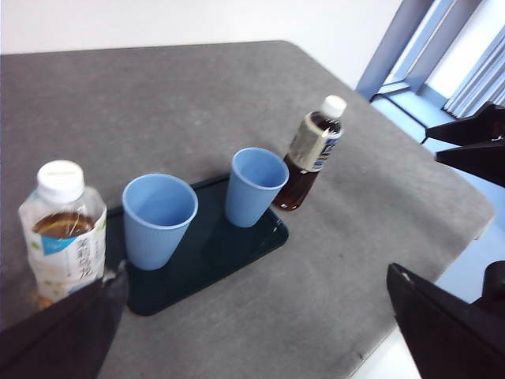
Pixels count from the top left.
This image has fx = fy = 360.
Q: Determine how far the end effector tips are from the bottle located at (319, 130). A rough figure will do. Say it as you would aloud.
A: forty-two centimetres
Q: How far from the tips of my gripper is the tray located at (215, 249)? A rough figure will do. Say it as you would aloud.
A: forty-two centimetres
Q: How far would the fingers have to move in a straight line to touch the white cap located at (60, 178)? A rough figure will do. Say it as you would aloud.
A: twenty-two centimetres
